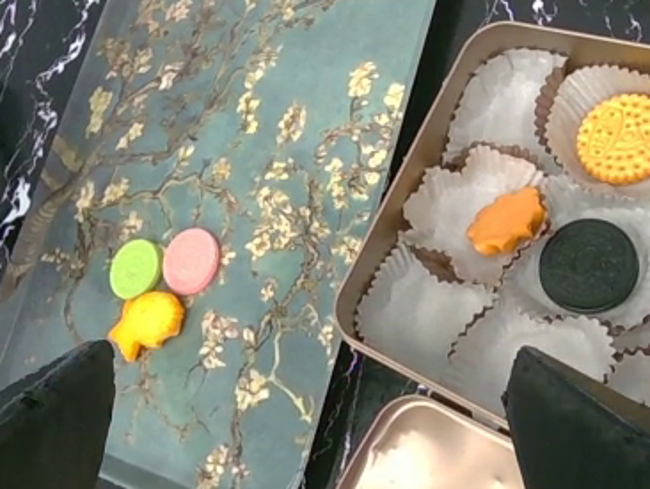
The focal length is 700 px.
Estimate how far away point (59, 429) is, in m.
0.119
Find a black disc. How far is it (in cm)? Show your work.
Pixel: (590, 260)
Opposite edges: (540, 266), (638, 266)
Size in pixels = 638 - 540 = 98 px
Actual size ≈ 4.5 cm
Depth = focal length · actual size / size in pixels = 700 · 4.5 / 98 = 32.1 cm
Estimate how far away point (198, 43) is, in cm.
53.6
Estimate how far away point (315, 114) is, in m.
0.458
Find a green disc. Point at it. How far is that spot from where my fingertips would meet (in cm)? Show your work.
Where the fingertips would meet: at (302, 363), depth ≈ 14.9 cm
Green disc: at (135, 265), depth ≈ 48.5 cm
Ahead = object depth - fingertip depth = 48.5 - 14.9 = 33.6 cm
Right of the fingertips ≈ -12.0 cm
Down from the fingertips ≈ -2.4 cm
Total distance = √(ahead² + right² + down²) = √(33.6² + (-12.0)² + (-2.4)²) = 35.8 cm
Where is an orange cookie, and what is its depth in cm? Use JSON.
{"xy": [629, 136], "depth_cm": 34.6}
